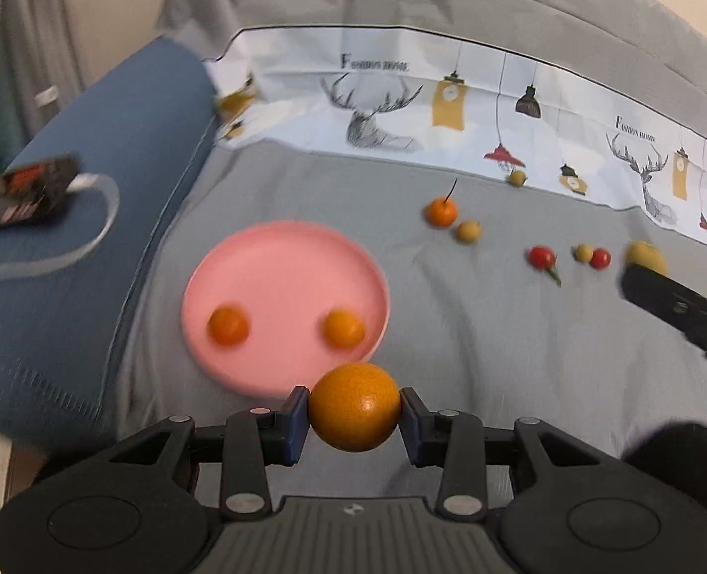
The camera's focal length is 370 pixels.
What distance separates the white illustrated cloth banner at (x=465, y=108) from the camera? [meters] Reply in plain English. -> Looking through the camera, the white illustrated cloth banner at (x=465, y=108) is about 0.63 meters away.
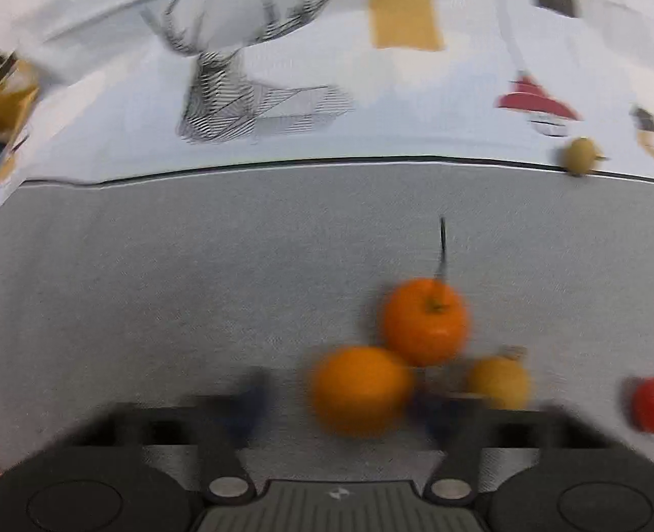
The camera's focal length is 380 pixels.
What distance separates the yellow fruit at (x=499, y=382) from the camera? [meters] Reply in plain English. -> Looking through the camera, the yellow fruit at (x=499, y=382) is about 0.14 meters away.
